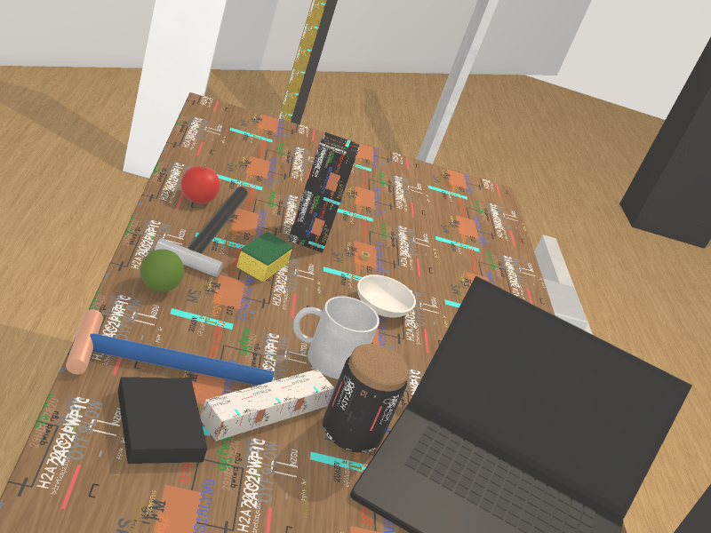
the box located at (x=323, y=191) minus the surface at (x=259, y=382) depth - 31 cm
the laptop located at (x=521, y=427) depth (from camera) - 126 cm
the jar located at (x=365, y=398) depth from viewpoint - 112 cm
the hammer located at (x=153, y=355) camera depth - 118 cm
depth separation the surface at (x=540, y=404) to the surface at (x=96, y=266) - 133 cm
distance from camera to the surface at (x=408, y=403) - 129 cm
the surface at (x=381, y=425)-the surface at (x=275, y=90) closer to camera - The surface at (x=381, y=425)
